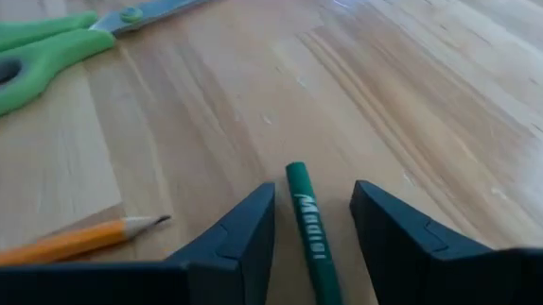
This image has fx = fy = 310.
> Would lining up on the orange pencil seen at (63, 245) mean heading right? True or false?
false
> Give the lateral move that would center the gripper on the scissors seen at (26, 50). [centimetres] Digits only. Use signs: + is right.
-12.2
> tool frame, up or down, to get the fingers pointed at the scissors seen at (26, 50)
up
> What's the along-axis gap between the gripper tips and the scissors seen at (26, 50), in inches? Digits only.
1.6
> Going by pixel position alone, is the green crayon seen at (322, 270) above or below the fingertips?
below
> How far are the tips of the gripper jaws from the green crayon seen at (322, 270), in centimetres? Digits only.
2.6
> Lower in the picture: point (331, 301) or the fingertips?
point (331, 301)
